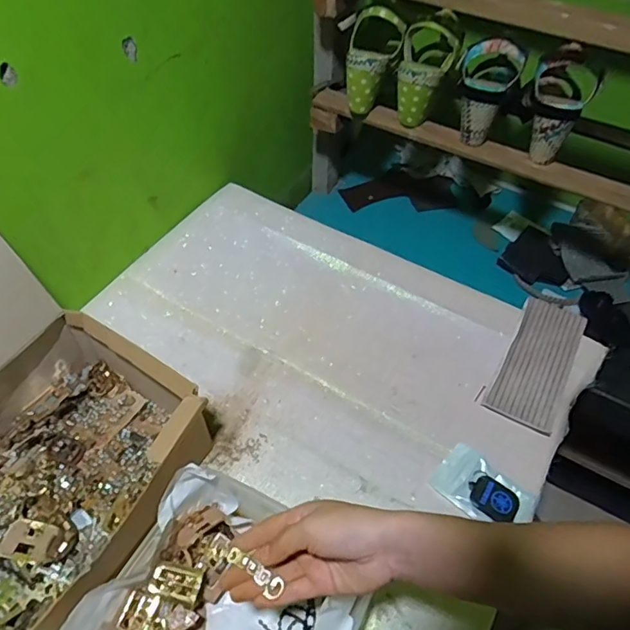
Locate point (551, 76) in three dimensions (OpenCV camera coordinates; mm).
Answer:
(346, -349, 757)

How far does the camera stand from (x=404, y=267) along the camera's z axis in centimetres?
73.7

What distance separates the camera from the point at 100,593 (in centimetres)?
42.5

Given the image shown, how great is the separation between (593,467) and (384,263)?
716 mm

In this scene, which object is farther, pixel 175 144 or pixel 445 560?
pixel 175 144

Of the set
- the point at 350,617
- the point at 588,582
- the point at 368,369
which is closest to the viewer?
the point at 588,582

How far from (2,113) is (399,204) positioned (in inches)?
27.51

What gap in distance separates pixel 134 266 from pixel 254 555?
18.81 inches

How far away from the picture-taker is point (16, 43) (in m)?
0.47

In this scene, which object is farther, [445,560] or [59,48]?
[59,48]

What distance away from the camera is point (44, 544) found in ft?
1.53

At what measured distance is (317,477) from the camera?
569 mm

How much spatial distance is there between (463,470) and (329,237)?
37.3 centimetres

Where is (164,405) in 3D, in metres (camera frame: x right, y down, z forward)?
(-0.176, 0.106, 0.604)

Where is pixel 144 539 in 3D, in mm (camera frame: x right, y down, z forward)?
(-150, 197, 453)

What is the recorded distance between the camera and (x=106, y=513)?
0.49 meters

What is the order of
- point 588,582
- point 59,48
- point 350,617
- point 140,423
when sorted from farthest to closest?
point 140,423, point 59,48, point 350,617, point 588,582

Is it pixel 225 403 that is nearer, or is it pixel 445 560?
pixel 445 560

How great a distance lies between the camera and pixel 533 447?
591 mm

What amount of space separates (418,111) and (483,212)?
334mm

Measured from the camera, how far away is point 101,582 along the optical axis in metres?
0.42

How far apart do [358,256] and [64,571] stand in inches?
20.13

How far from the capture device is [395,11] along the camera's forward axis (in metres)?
0.72
